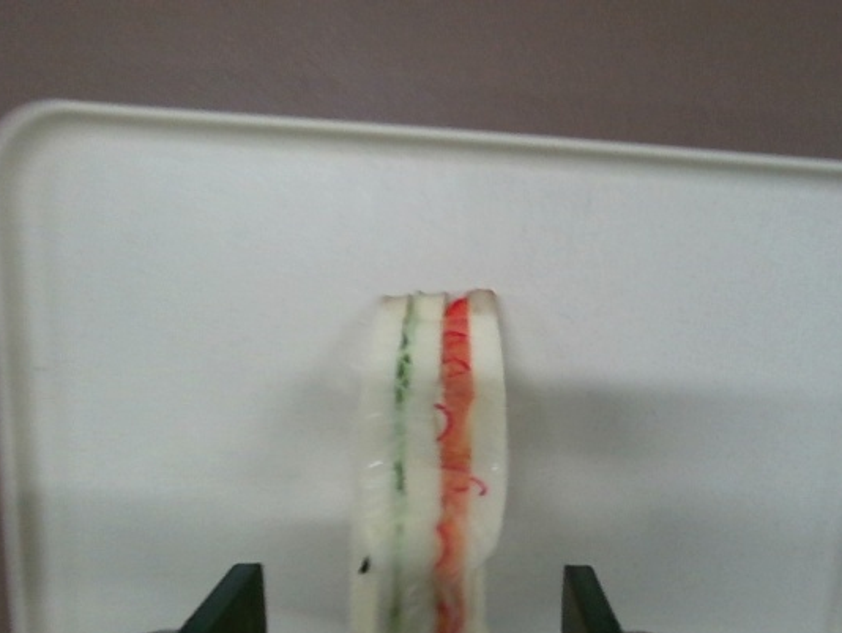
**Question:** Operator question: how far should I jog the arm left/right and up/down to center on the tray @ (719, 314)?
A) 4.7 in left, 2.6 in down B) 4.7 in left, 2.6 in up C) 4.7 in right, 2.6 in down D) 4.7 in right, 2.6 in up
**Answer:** D

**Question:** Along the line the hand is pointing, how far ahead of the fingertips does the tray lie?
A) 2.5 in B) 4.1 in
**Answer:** B

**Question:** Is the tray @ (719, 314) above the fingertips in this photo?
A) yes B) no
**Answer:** A

